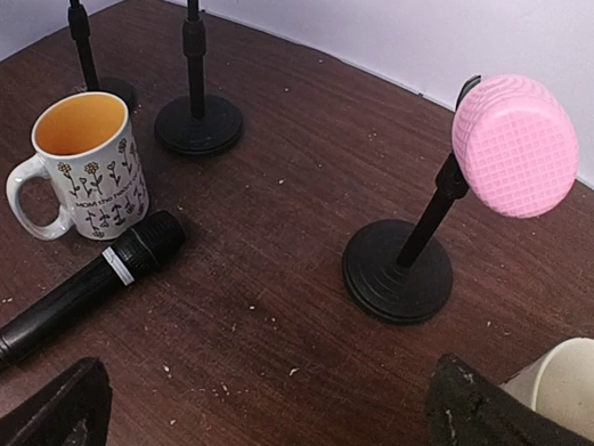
Laterally, the pink microphone near (513, 136) lies away from the gripper tips by 6.8 centimeters right.
The black microphone near (138, 253) is positioned to the gripper's left.
With respect to the gripper tips, the lateral displacement of the flowered mug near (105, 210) is 14.1 centimeters left.
The depth of the flowered mug is 32.1 centimeters.
The gap from the gripper tips to the black stand near (202, 124) is around 39.1 centimeters.
